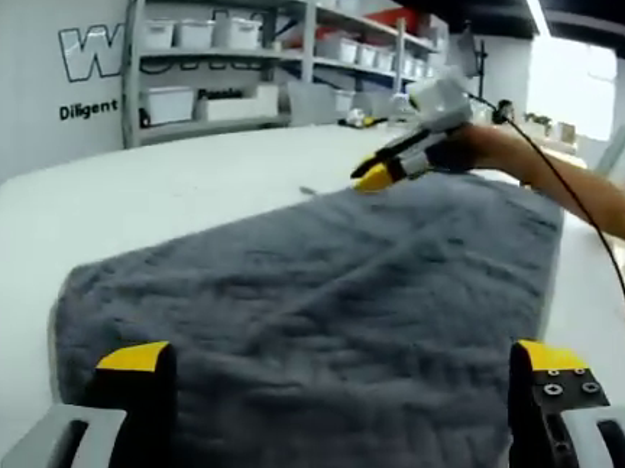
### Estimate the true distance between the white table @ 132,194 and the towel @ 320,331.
16.3 inches.

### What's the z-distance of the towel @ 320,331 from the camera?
7.7 inches.

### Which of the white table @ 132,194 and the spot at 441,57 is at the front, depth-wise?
The white table @ 132,194.

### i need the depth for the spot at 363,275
9.9 inches.

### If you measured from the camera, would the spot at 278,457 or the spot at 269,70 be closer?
The spot at 278,457.

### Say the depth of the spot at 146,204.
16.0 inches.

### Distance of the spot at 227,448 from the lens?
4.7 inches.

